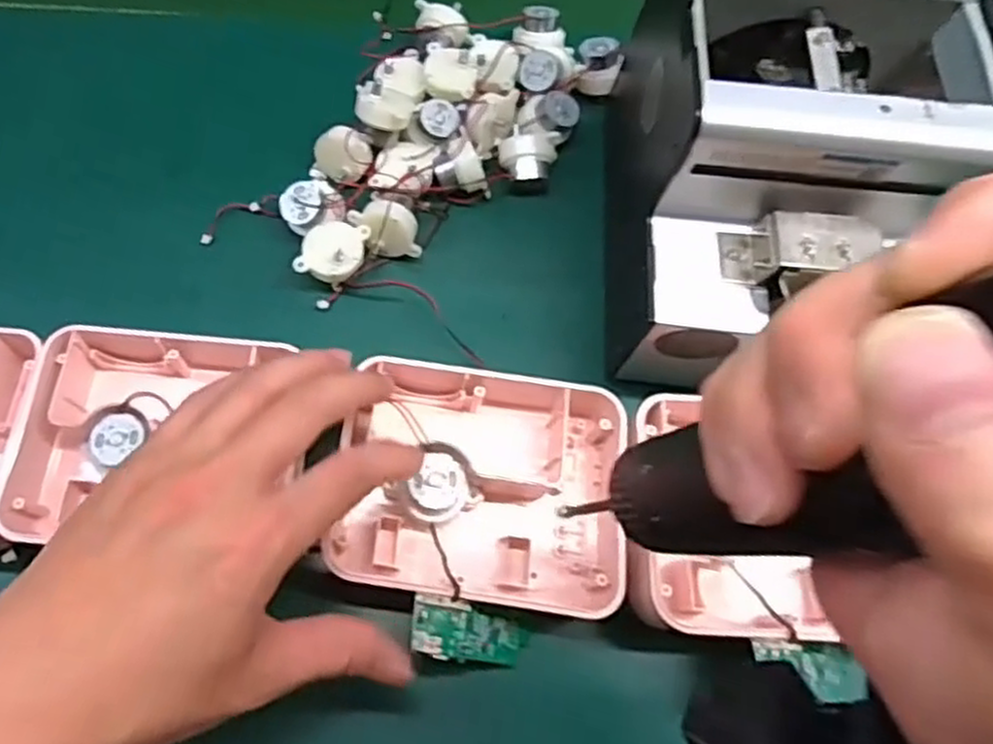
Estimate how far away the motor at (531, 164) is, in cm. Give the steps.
Edges: (537, 127), (537, 193)
Real size: about 3.8 cm
Size in the image = 193 - 127 = 66 px
Focal length: about 740 px
Depth = focal length * real size / size in the image = 740 * 3.8 / 66 = 42.6 cm
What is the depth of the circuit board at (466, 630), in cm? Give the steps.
Edges: (411, 622), (522, 645)
Real size: about 4.8 cm
Size in the image = sqrt((522 - 411)^2 + (645 - 622)^2) = 113 px
Depth = focal length * real size / size in the image = 740 * 4.8 / 113 = 31.4 cm
